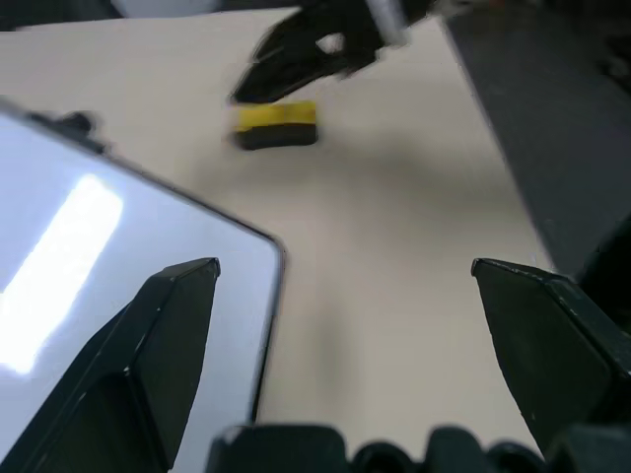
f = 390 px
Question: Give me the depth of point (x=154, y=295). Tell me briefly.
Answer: Estimated at 7cm.

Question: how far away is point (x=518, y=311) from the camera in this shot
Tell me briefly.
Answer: Depth: 8cm.

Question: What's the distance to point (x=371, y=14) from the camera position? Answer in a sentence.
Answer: Its depth is about 22cm.

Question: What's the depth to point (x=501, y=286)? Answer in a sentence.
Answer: That's 9cm.

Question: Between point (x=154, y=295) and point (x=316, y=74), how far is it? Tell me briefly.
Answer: About 22cm, straight-line.

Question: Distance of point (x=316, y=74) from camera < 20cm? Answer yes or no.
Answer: no

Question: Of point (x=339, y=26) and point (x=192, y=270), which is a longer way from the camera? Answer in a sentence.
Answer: Point (x=339, y=26) is further away.

